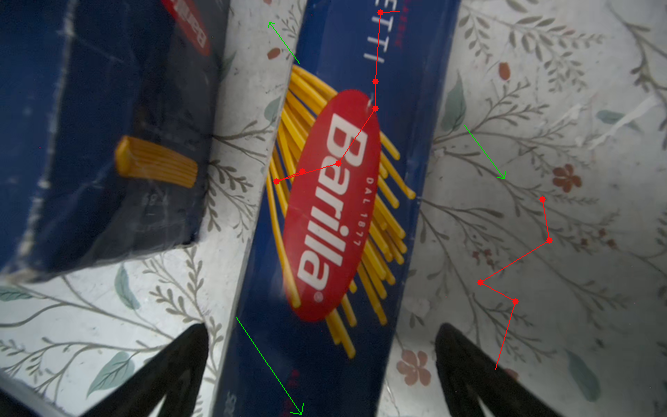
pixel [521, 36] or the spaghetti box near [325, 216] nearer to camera spaghetti box near [325, 216]
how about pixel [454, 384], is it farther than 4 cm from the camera yes
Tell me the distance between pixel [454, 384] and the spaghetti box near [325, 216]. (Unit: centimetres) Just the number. 7.5
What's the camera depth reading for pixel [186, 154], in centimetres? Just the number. 11.1
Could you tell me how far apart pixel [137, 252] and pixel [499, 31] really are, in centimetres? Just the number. 20.5
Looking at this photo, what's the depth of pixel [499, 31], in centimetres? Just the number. 12.7
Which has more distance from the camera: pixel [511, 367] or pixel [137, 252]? pixel [511, 367]
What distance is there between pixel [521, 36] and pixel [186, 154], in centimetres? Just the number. 18.3
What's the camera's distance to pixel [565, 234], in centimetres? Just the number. 12.0
